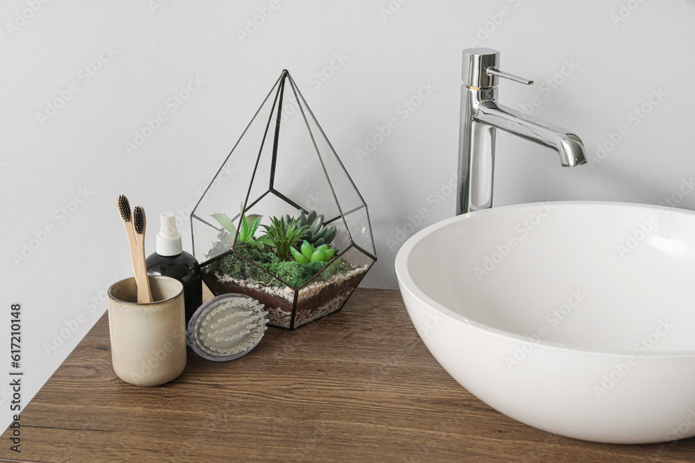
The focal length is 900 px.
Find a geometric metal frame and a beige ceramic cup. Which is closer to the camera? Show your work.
Geometric metal frame: pixel (280, 194), depth ≈ 105.3 cm
Beige ceramic cup: pixel (147, 331), depth ≈ 82.8 cm
Depths: 82.8 < 105.3
Closer: beige ceramic cup
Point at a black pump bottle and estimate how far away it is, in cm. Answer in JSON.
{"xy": [177, 264], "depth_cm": 91.0}
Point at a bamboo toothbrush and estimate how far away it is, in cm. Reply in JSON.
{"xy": [141, 264], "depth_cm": 84.8}
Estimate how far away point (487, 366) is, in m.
0.737
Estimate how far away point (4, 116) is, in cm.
107.1
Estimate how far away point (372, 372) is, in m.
0.877
